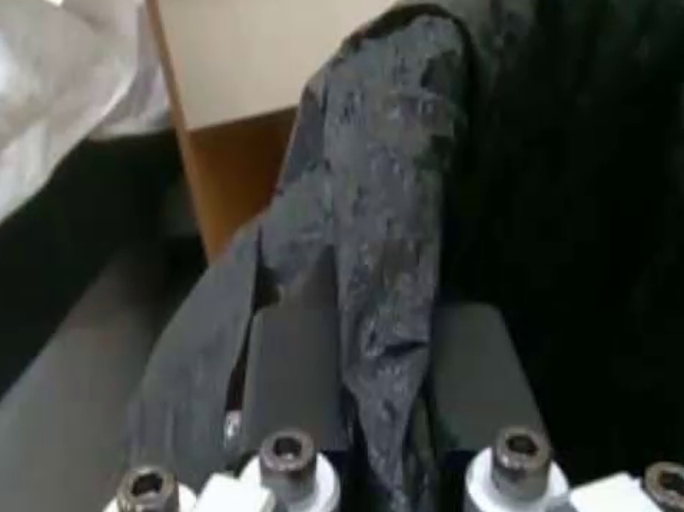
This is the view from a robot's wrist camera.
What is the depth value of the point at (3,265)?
approximately 65.5 centimetres

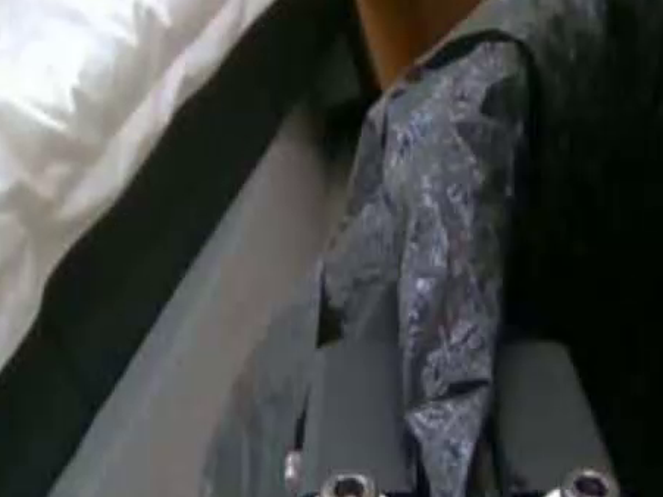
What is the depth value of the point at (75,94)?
approximately 59.0 centimetres

